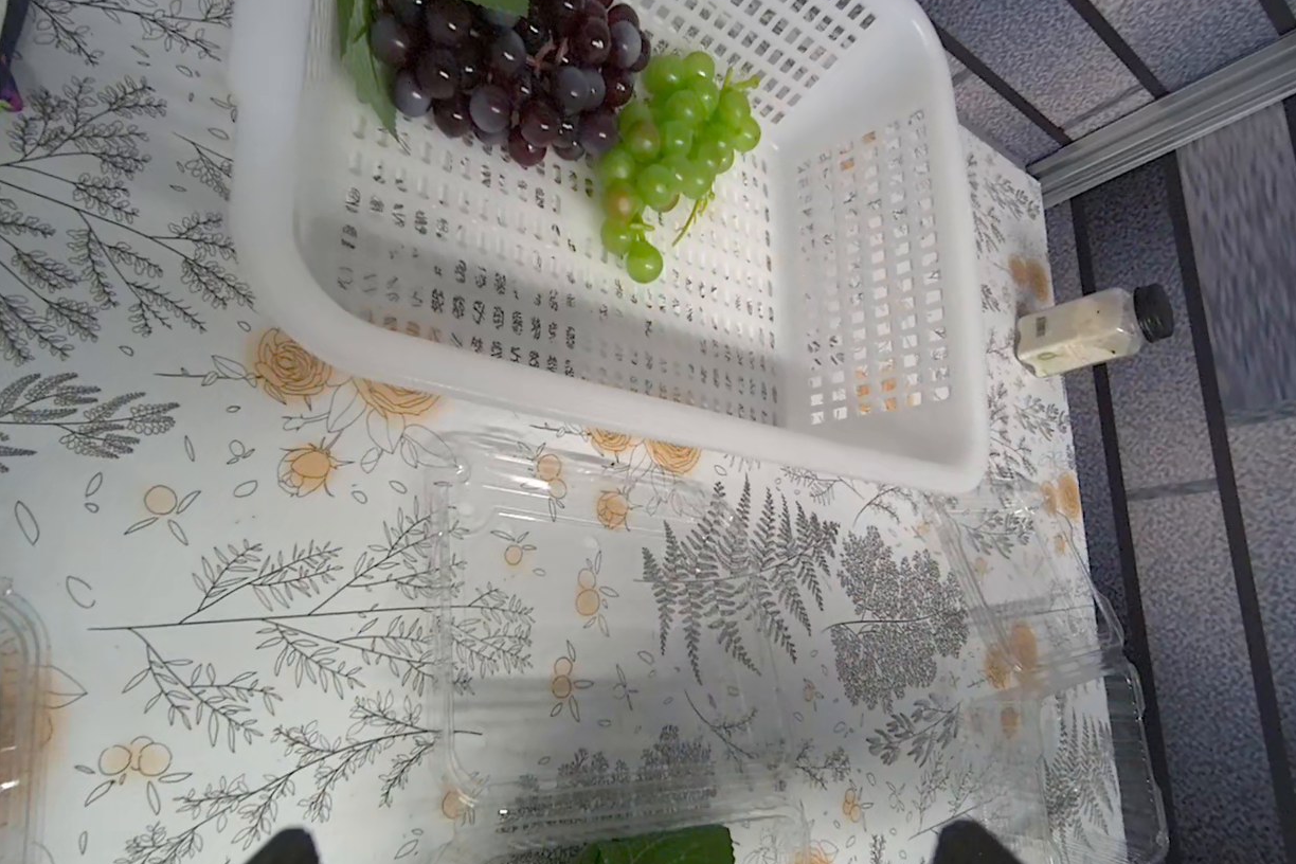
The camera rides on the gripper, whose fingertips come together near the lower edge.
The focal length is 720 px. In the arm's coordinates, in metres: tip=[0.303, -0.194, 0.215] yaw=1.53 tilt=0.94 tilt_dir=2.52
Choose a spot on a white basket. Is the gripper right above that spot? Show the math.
White basket: pixel (859, 261)
Going straight down, the gripper lands at: (276, 738)
Gap right in the picture ≈ 0.276 m
Gap up in the picture ≈ 0.234 m
Picture right, in the arm's axes = (cos(yaw), sin(yaw)) = (cos(1.53), sin(1.53)) = (0.041, 0.999)
Picture up, in the arm's axes = (-sin(yaw), cos(yaw)) = (-0.999, 0.041)
Move = gap right × picture right + gap up × picture up = 0.276 × (0.041, 0.999) + 0.234 × (-0.999, 0.041) = (-0.222, 0.285) m
Goal = tip + move = (0.303, -0.194) + (-0.222, 0.285) = (0.081, 0.091) m
Length of the move = √((-0.222)² + 0.285²) = 0.361 m
Lined up (within 0.02 m)? 0.361 ≥ 0.02, so no
